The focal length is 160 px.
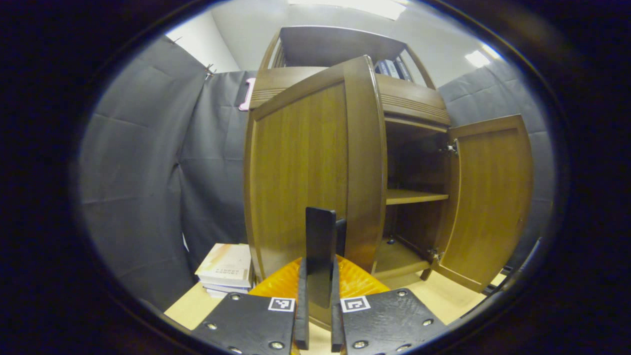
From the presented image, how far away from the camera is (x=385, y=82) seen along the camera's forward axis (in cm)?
36.7

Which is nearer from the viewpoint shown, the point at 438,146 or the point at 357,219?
the point at 357,219

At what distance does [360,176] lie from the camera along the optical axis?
0.153 metres

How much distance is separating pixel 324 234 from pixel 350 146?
102mm

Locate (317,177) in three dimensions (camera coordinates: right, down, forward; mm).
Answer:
(2, 0, 193)

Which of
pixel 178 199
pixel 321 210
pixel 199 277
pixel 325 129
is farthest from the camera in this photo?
pixel 178 199

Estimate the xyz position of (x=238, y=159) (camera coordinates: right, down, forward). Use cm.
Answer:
(-50.0, -13.2, 94.6)

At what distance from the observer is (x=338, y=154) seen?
17.4cm

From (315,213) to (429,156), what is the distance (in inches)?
22.11

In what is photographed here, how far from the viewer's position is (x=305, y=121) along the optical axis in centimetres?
20.7

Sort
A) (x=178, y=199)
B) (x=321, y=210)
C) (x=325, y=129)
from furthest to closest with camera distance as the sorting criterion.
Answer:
(x=178, y=199) > (x=325, y=129) > (x=321, y=210)

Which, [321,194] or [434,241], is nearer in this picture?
[321,194]

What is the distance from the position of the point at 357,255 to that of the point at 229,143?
1.061 m

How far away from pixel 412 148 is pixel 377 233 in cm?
63.2

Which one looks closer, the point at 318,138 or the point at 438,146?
the point at 318,138

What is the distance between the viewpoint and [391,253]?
1.827 feet

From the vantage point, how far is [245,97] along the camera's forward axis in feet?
3.274

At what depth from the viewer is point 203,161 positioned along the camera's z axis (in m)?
0.860

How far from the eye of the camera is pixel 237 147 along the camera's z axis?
950 mm

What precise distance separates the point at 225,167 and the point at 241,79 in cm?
86.6

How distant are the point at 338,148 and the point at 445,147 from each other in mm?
455

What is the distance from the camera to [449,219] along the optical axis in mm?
356

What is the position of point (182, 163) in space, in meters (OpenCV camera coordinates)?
(-0.882, -0.112, 0.786)
